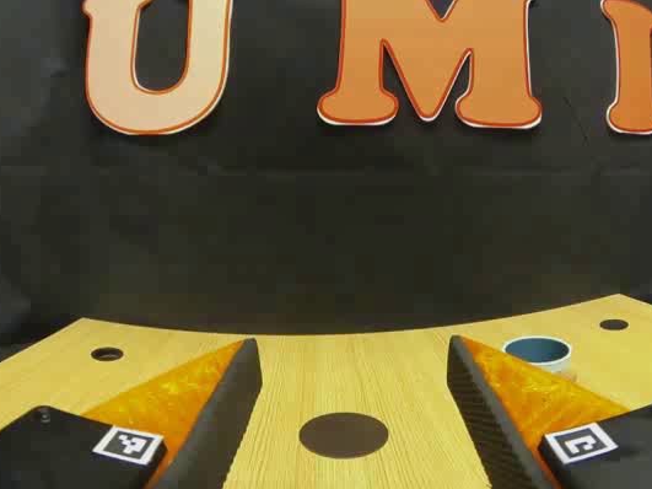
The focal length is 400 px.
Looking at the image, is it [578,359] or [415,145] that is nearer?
[578,359]

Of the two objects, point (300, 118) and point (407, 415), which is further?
point (300, 118)

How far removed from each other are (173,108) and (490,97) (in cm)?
50.8

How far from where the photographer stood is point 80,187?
0.586m

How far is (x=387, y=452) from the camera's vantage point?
0.331 meters

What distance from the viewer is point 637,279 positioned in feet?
1.967

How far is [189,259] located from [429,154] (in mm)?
422

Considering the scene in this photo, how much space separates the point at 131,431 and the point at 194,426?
0.060ft

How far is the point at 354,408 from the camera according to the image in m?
0.412

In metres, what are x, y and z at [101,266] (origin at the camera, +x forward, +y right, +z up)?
(0.615, -0.395, -0.060)

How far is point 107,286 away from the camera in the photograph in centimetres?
62.4

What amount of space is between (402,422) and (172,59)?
0.658 m

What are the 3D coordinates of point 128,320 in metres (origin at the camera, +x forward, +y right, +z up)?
(0.637, -0.354, -0.168)

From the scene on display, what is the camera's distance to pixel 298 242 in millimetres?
600

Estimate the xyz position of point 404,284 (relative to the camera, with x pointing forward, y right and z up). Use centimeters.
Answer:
(61.4, 12.3, -7.4)

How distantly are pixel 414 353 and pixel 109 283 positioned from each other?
51.8 cm

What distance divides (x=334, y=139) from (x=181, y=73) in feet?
0.918

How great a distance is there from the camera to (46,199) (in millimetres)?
594

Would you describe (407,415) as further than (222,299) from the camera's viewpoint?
No

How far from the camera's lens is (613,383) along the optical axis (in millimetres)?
358

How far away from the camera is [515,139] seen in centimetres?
55.8
